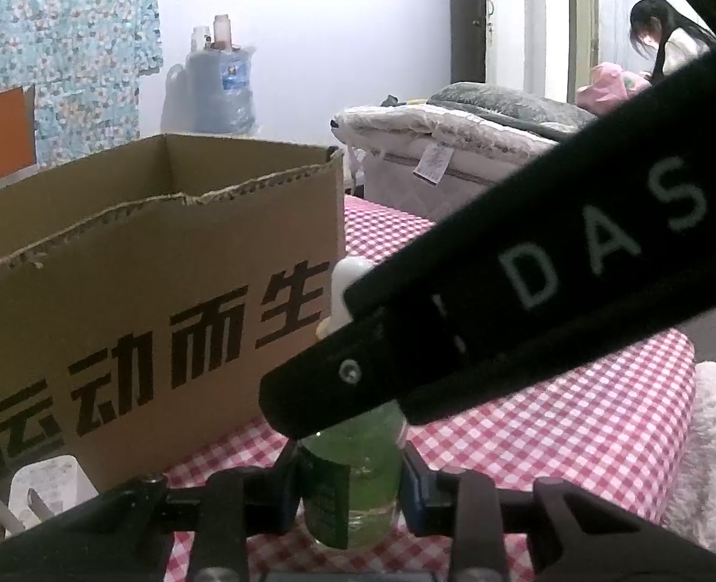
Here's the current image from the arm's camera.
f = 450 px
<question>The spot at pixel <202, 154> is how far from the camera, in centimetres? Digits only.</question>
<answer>27.9</answer>
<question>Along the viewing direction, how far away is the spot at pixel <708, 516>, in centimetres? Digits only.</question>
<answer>16.2</answer>
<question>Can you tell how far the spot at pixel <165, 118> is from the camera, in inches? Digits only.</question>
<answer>66.5</answer>
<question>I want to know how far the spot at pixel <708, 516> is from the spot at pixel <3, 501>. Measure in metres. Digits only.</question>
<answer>0.331</answer>
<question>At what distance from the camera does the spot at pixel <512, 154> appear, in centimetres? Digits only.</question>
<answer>59.3</answer>
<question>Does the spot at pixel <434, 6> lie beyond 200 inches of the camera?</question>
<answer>no</answer>
